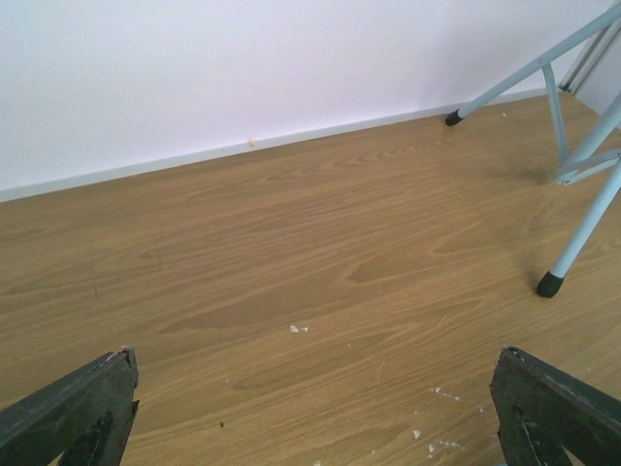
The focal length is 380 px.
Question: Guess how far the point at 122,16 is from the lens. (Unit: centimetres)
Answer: It's 36.3 cm away.

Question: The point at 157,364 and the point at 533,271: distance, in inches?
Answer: Just about 16.0 in.

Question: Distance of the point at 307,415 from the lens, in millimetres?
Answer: Depth: 317 mm.

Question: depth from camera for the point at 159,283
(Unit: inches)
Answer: Around 14.9 in.

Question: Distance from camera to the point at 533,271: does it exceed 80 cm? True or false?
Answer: false

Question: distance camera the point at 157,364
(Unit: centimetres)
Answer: That's 33.2 cm.

